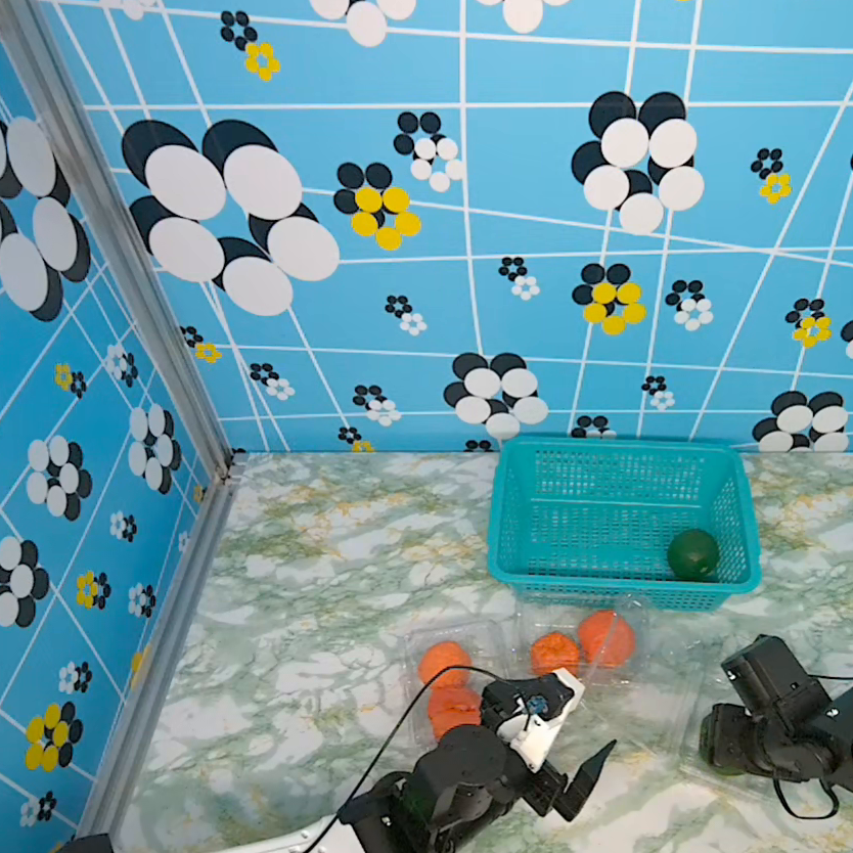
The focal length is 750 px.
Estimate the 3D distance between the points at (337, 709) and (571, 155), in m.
0.74
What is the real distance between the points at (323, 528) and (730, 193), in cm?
73.2
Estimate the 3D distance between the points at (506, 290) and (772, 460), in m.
0.51
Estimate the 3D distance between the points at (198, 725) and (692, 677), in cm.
63.0
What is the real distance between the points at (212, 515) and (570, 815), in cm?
79.3
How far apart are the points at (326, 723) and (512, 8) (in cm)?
83.7
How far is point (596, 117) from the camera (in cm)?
86.6
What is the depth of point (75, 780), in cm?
90.8
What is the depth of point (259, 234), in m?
0.97
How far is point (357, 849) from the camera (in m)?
0.59
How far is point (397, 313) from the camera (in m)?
1.07
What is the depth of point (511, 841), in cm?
85.3
